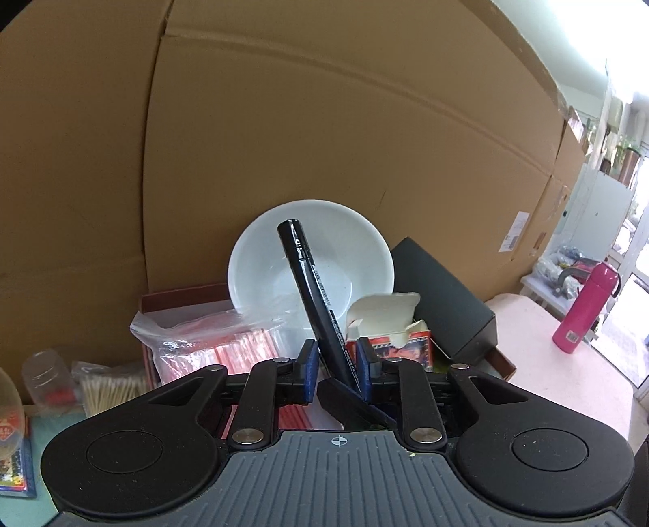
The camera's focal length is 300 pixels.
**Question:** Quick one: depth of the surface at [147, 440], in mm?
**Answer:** About 52 millimetres.

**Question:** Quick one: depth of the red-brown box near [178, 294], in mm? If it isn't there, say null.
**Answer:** About 215 millimetres.

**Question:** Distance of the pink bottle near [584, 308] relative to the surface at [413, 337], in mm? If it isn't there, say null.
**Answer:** About 508 millimetres.

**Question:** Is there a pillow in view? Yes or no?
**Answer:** No.

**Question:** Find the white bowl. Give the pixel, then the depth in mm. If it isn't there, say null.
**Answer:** [357, 251], 234 millimetres

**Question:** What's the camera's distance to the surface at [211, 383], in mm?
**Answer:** About 83 millimetres.

